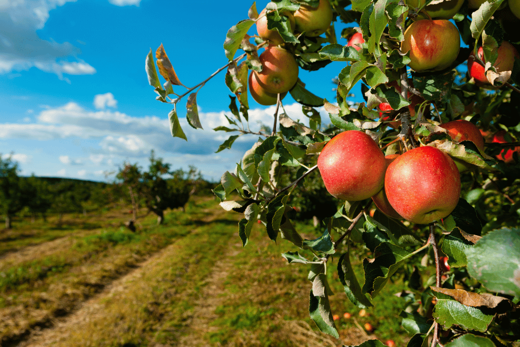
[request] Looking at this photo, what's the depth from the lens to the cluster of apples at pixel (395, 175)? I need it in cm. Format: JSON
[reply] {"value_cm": 36.0}
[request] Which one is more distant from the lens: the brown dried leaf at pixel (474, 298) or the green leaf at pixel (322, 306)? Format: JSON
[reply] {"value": "green leaf"}
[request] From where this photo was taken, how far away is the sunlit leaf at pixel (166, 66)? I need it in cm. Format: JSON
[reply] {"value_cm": 45.9}
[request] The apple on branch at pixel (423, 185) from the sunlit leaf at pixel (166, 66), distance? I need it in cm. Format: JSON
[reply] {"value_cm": 33.3}
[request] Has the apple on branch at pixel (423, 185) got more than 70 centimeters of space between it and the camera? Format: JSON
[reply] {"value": false}
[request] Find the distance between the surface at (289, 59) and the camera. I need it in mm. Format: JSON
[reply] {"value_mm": 483}
